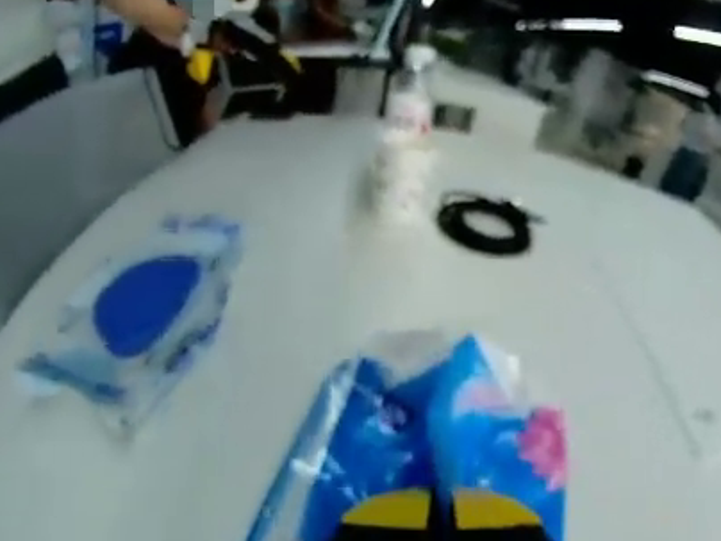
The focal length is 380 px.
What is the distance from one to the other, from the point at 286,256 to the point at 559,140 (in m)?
5.093

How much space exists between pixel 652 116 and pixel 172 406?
5281 millimetres

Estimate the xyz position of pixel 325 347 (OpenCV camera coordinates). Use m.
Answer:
(-0.023, 0.048, 0.239)

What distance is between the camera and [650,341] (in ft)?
0.862

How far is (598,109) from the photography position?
3973 millimetres

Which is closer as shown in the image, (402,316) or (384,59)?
(402,316)

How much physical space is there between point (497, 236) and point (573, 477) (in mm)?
270

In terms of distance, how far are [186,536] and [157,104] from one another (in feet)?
1.916

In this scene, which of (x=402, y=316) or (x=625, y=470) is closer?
(x=625, y=470)

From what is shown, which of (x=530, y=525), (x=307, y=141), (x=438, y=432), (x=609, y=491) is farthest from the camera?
(x=307, y=141)

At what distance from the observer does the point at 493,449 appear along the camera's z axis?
0.375 feet

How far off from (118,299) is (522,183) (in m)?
0.559

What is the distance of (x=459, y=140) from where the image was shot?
0.724 meters

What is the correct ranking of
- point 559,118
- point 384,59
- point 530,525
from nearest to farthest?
1. point 530,525
2. point 384,59
3. point 559,118

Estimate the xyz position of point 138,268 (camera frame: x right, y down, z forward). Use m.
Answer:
(-0.182, -0.008, 0.270)

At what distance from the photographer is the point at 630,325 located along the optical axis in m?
0.279

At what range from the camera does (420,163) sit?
34.3cm

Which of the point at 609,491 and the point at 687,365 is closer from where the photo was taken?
the point at 609,491

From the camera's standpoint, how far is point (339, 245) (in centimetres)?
34.0

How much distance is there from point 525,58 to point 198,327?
5.447 meters

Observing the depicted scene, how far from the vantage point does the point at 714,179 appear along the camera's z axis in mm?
1804

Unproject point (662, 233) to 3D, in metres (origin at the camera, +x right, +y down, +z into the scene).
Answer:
(0.509, -0.084, 0.499)

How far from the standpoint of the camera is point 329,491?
0.395 feet
